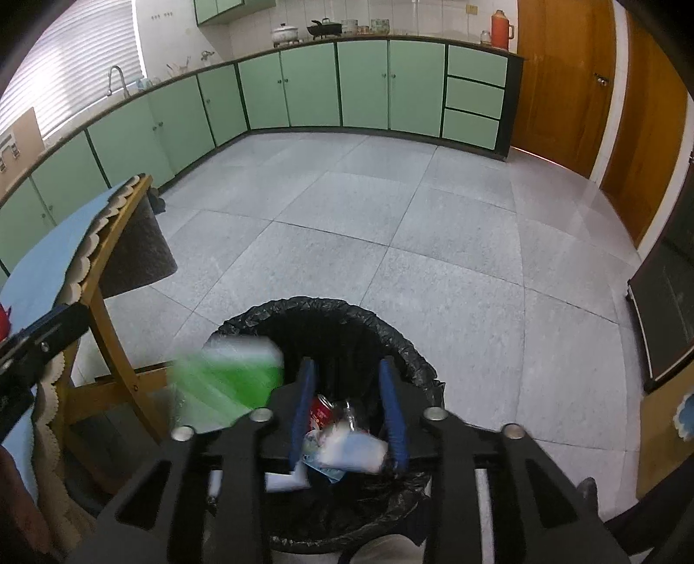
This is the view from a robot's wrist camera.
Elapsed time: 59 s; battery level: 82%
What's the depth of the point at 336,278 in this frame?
Somewhere near 83.0 centimeters.

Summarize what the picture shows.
A gripper is held above a black-lined bin containing some rubbish, in a kitchen with green cabinets and a grey tiled floor.

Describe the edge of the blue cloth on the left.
The blue cloth has a pale, scalloped edge.

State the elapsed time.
The elapsed time is 59 s.

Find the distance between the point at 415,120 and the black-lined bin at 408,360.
Estimated: 176.5 centimeters.

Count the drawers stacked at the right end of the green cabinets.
There are three drawers.

